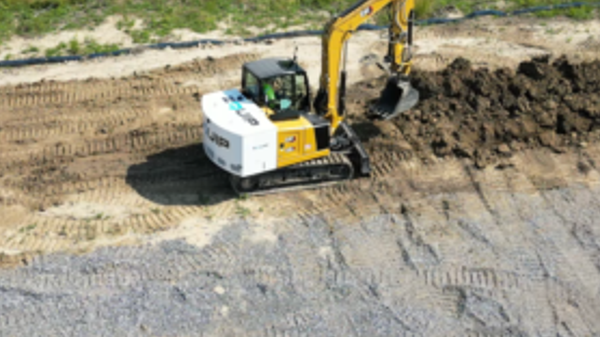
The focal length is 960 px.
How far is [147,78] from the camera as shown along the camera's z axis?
20.4 meters

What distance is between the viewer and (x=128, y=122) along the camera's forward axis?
61.3ft

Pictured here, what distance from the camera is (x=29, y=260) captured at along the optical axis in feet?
48.7

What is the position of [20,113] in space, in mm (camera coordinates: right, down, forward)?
(-5458, -1092, 19152)

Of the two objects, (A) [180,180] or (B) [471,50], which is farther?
(B) [471,50]

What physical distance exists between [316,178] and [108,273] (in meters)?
3.83

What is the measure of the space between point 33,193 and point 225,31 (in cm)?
763

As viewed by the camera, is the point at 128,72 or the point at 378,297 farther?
the point at 128,72

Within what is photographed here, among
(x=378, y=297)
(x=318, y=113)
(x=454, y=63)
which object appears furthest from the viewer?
(x=454, y=63)

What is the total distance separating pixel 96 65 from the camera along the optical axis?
69.4 ft

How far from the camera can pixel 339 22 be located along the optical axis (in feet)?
50.3

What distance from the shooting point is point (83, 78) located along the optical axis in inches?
809

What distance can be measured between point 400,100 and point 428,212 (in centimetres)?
244

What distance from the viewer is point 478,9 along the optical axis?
2368 centimetres

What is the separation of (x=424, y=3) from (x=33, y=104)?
382 inches

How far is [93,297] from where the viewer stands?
14.0m

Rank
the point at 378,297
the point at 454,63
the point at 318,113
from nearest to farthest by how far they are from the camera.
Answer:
1. the point at 378,297
2. the point at 318,113
3. the point at 454,63

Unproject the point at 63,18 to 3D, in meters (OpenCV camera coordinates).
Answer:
(-5.67, -3.62, 23.32)

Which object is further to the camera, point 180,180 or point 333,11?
point 333,11

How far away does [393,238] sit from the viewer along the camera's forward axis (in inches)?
593

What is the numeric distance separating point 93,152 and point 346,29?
5.35m

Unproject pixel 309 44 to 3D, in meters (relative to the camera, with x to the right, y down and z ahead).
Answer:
(0.23, -2.86, 22.08)

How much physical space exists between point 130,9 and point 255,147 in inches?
385
